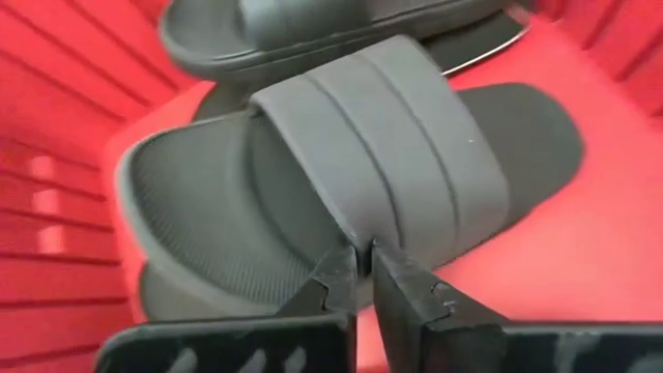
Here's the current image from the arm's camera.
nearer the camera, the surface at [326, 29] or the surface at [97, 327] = surface at [326, 29]
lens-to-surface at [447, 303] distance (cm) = 6
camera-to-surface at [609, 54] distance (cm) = 21
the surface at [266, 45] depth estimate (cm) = 19
